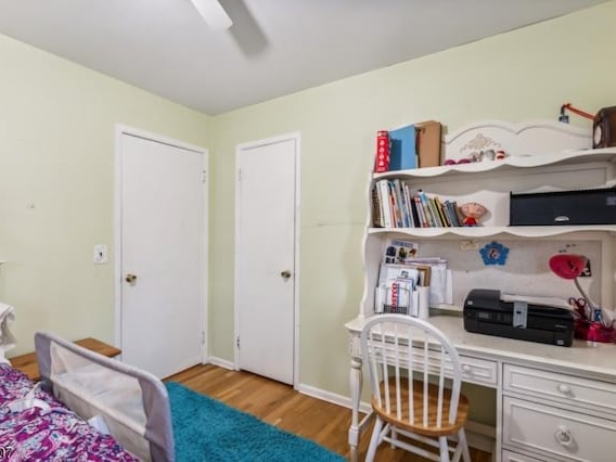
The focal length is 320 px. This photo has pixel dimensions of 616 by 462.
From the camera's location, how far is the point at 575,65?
166 cm

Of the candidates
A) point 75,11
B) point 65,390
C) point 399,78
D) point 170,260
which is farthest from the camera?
point 170,260

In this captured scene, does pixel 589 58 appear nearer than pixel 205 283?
Yes

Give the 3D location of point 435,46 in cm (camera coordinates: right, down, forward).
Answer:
(77, -112, 194)

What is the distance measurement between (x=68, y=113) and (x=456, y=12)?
2.40 m

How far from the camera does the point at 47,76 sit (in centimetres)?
195

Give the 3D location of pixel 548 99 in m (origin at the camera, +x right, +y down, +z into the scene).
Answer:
(1.28, -0.70, 1.72)

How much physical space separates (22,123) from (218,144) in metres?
1.45

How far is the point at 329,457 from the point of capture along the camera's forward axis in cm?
175

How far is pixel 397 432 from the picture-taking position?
193 cm

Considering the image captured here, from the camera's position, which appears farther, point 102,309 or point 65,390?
point 102,309

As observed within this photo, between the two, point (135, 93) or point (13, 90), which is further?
point (135, 93)

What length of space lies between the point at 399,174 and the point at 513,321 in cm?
95

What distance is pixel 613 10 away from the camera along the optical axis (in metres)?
1.58

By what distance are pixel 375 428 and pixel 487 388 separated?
78 centimetres

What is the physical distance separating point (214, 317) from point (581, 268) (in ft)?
8.98

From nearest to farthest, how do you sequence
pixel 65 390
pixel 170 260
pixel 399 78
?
pixel 65 390
pixel 399 78
pixel 170 260

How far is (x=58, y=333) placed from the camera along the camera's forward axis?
2.00 m

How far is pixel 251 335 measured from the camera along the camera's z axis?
2775 millimetres

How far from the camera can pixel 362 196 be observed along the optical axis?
225 centimetres

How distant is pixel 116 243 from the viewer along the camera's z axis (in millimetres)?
2315

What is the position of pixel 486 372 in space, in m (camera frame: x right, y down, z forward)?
(0.79, 0.63, 1.43)

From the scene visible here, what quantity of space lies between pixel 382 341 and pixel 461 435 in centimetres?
57
